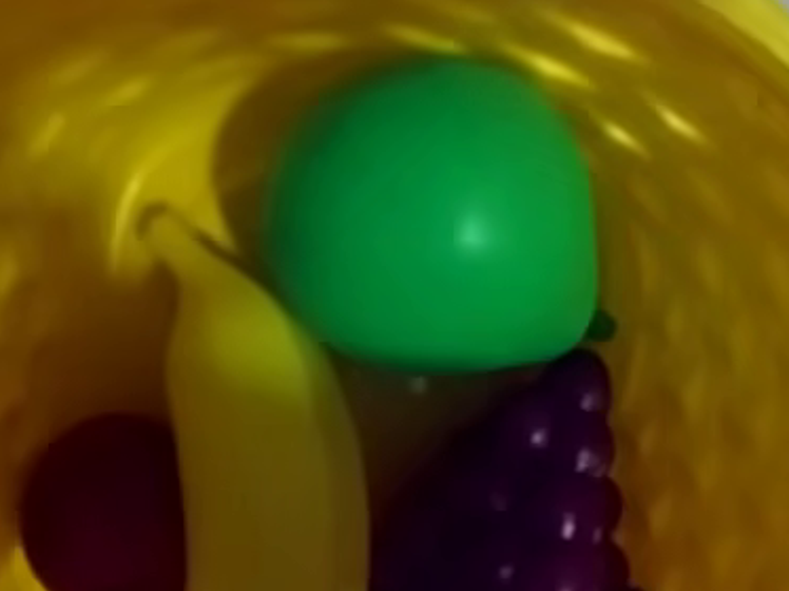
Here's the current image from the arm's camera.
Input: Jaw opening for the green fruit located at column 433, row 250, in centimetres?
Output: I'd estimate 6.6 centimetres.
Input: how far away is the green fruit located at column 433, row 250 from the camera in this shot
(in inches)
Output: The camera is 5.9 inches from the green fruit located at column 433, row 250.
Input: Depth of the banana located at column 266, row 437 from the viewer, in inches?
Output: Approximately 6.8 inches.
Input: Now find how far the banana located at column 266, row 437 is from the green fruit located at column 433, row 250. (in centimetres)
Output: Approximately 5.4 centimetres.
